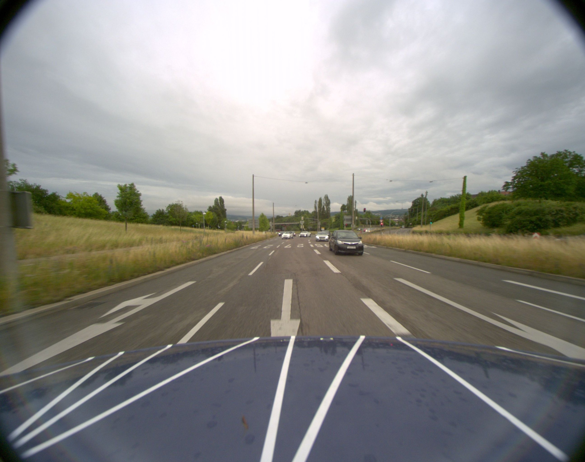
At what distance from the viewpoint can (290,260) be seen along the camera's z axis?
37.7 ft

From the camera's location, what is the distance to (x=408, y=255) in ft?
43.2

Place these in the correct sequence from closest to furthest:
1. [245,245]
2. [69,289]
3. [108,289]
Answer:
[69,289] < [108,289] < [245,245]

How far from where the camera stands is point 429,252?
12834 mm

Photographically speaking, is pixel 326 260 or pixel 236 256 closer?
pixel 326 260

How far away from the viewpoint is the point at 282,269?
8969mm

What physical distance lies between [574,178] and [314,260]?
2257 inches

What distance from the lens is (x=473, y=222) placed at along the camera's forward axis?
40.4 meters

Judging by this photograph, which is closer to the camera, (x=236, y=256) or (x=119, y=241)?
(x=236, y=256)

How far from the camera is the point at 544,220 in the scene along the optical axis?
25.9 metres

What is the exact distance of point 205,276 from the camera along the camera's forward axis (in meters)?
7.81

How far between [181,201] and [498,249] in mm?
38116

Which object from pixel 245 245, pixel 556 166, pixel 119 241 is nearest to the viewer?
pixel 119 241

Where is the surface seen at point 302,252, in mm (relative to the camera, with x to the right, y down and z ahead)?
(659, 1379, 14980)

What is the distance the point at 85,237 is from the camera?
1536 cm

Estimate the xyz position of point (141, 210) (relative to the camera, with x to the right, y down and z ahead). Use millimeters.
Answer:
(-16553, -2467, 22291)

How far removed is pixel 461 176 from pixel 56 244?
54.3 meters

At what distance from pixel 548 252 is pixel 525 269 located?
100 centimetres

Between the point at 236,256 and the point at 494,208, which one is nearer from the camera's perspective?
the point at 236,256

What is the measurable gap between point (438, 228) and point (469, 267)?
4408 centimetres

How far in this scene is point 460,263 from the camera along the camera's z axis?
9.99 metres

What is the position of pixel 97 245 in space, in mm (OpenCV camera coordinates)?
(-12857, 814, 13487)

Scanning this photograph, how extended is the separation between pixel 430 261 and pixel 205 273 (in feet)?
35.9
